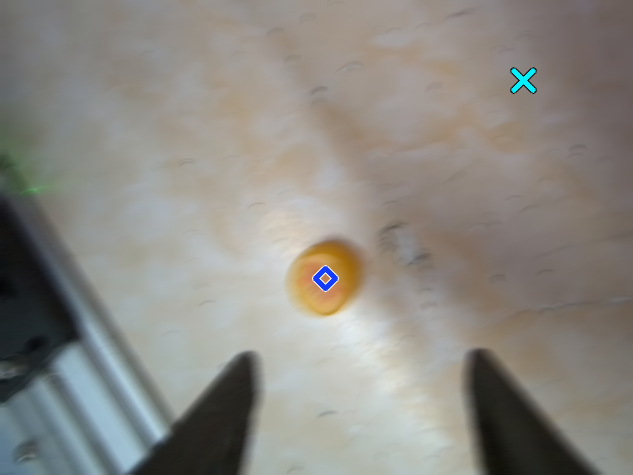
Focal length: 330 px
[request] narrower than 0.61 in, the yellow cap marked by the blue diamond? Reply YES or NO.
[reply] NO.
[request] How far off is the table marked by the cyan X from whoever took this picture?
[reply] 5.5 in.
